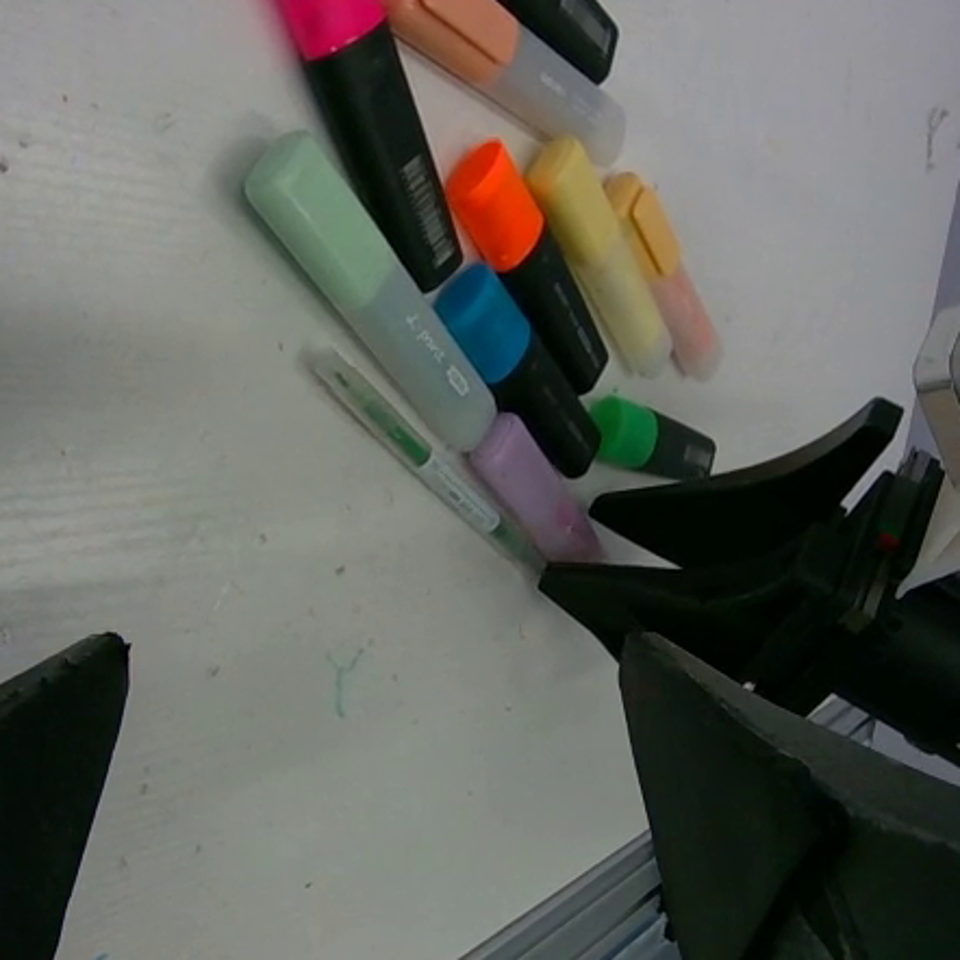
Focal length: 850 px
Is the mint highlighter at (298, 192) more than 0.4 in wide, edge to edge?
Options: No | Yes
Yes
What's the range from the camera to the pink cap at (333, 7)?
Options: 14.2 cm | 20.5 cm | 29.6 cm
20.5 cm
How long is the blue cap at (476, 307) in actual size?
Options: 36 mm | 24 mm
36 mm
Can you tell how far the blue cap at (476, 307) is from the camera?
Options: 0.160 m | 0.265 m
0.265 m
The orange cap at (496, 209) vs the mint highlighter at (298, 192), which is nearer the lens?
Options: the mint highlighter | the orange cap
the mint highlighter
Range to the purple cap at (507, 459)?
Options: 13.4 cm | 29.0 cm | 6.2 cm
29.0 cm
